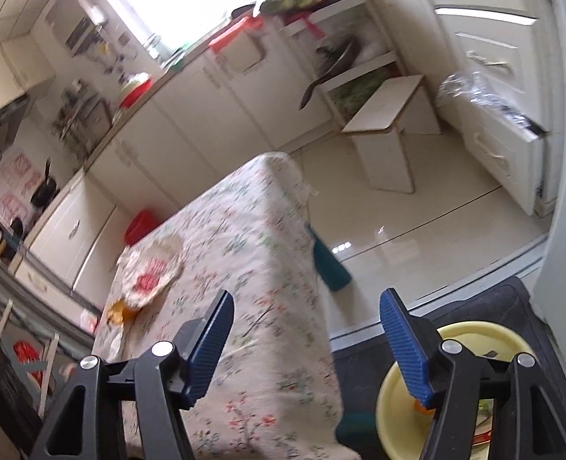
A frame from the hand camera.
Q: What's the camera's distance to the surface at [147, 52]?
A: 141.8 centimetres
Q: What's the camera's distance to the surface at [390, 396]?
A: 29.5 centimetres
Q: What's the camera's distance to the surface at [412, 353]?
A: 7.3 centimetres
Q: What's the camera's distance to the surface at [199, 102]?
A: 123.1 centimetres
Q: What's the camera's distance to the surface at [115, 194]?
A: 156.9 centimetres
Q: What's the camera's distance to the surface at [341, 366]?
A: 58.5 centimetres
